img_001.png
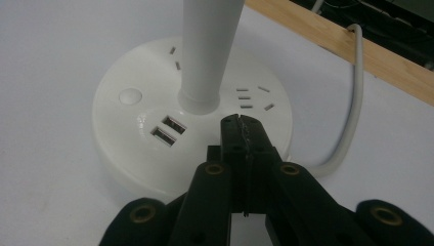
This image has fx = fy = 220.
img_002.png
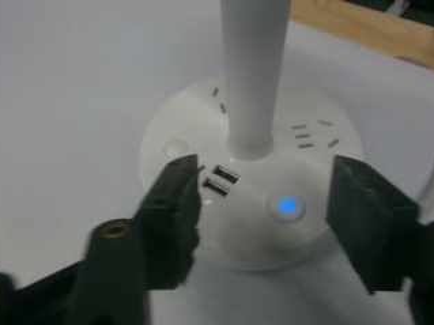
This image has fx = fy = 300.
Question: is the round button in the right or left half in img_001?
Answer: Left.

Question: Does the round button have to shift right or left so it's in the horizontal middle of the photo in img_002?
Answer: Left.

